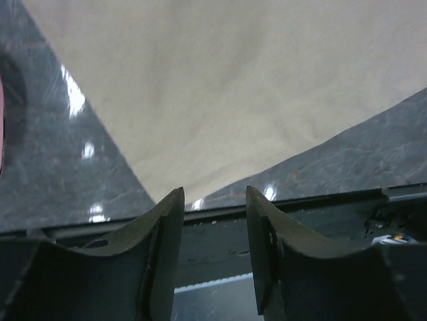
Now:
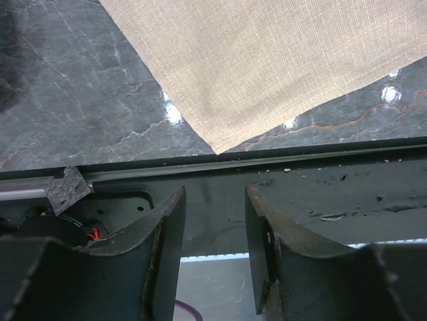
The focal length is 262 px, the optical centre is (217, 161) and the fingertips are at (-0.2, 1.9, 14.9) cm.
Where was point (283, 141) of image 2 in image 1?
[211, 204]
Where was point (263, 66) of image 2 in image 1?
[202, 159]
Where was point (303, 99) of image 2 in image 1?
[225, 179]
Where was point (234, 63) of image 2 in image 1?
[184, 156]
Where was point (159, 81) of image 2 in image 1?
[131, 166]
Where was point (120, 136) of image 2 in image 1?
[91, 203]
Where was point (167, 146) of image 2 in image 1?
[129, 209]
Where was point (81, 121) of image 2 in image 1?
[60, 192]
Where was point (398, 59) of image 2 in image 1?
[277, 158]
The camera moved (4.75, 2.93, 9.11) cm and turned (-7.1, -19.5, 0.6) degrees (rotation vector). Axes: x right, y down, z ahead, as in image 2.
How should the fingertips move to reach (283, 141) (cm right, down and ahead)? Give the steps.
Match in image 1: (211, 204)
Lens distortion: small
With the camera's turn undone = (211, 204) rotated by (7.1, 19.5, -0.6) degrees = (303, 172)
Shift in y = 172 - 141 = 31 px
Pixels from centre = 172 - 161 = 11 px
Depth = (focal length · move down - pixels from centre · move ahead) / shift = (262 · 2.93 - 11 · 9.11) / 31 = (767.66 - 100.21) / 31 = 667.45 / 31 = 21.5 cm
Right of the camera = (x - centre x) · depth / focal length = (283 - 217) · 21.5 / 262 = 5.4 cm
Down from the camera = (y - centre y) · depth / focal length = (141 - 161) · 21.5 / 262 = -1.6 cm
From the fingertips = (right, down, depth) - fingertips = (5.4, -1.6, 21.5) - (-0.2, 1.9, 14.9) = (5.6, -3.5, 6.6) cm
Between the fingers? no
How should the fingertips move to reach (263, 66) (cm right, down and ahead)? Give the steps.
Match in image 1: (202, 159)
Lens distortion: small
With the camera's turn undone = (202, 159) rotated by (7.1, 19.5, -0.6) degrees = (293, 125)
Shift in y = 125 - 66 = 59 px
Pixels from centre = 125 - 161 = -36 px
Depth = (focal length · move down - pixels from centre · move ahead) / shift = (262 · 2.93 - (-36) · 9.11) / 59 = (767.66 - (-327.96)) / 59 = 1095.62 / 59 = 18.6 cm
Right of the camera = (x - centre x) · depth / focal length = (263 - 217) · 18.6 / 262 = 3.3 cm
Down from the camera = (y - centre y) · depth / focal length = (66 - 161) · 18.6 / 262 = -6.7 cm
From the fingertips = (right, down, depth) - fingertips = (3.3, -6.7, 18.6) - (-0.2, 1.9, 14.9) = (3.5, -8.6, 3.7) cm
Between the fingers? no
